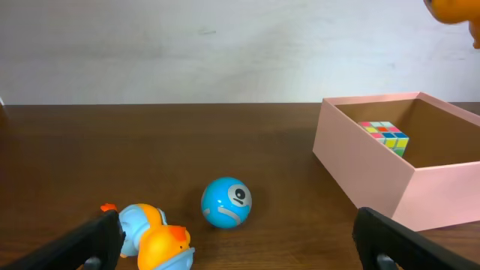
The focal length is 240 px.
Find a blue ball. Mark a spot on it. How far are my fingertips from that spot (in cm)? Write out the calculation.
Where the fingertips would meet: pixel (238, 221), depth ≈ 9.5 cm
Blue ball: pixel (226, 197), depth ≈ 26.1 cm
Ahead = object depth − fingertip depth = 26.1 − 9.5 = 16.6 cm
Right of the fingertips ≈ -1.5 cm
Down from the fingertips ≈ 3.3 cm
Distance = √(ahead² + right² + down²) = √(16.6² + (-1.5)² + 3.3²) = 17.0 cm
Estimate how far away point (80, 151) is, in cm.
42.5
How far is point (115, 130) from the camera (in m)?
0.493
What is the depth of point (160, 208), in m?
0.318
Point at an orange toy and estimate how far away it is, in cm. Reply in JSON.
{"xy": [452, 15], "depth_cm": 20.2}
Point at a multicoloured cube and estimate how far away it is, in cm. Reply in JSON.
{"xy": [384, 131], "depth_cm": 38.1}
